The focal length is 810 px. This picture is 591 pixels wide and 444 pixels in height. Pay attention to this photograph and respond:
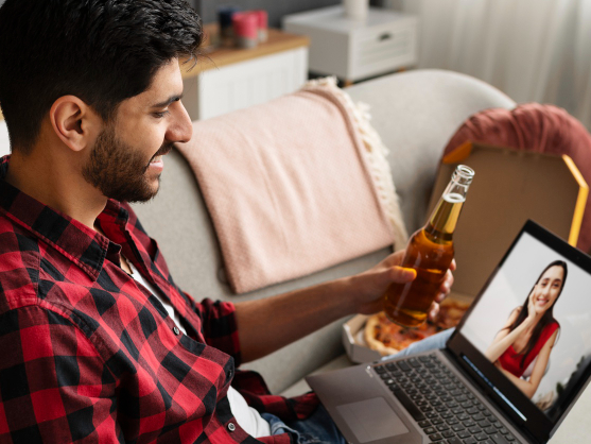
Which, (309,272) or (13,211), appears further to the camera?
(309,272)

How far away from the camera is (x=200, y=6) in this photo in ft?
11.3

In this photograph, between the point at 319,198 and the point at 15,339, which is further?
the point at 319,198

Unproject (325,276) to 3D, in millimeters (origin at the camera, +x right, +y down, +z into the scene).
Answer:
(62, 115, 1694)

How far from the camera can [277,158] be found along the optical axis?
65.8 inches

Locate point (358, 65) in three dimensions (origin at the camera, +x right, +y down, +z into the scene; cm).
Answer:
(27, -68, 355)

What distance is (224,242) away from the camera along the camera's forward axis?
154 centimetres

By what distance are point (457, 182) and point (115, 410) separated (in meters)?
0.58

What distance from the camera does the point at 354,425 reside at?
1203mm

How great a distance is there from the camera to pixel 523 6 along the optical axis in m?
3.61

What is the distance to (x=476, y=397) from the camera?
1.25 m

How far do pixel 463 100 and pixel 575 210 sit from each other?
0.50m

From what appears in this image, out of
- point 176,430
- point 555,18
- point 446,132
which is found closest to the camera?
point 176,430

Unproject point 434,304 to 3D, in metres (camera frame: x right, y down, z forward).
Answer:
(0.23, 0.13, 1.32)

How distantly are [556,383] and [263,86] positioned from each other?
2.32 meters

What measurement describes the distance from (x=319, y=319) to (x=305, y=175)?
44 cm

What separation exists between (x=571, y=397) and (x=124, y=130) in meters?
0.70

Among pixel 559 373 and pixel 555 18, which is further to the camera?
pixel 555 18

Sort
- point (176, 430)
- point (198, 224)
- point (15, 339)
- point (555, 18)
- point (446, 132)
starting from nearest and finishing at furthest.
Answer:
point (15, 339) < point (176, 430) < point (198, 224) < point (446, 132) < point (555, 18)

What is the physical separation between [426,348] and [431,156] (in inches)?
24.2

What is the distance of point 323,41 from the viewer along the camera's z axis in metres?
3.58

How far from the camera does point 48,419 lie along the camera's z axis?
2.52 ft

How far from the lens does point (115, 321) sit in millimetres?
909
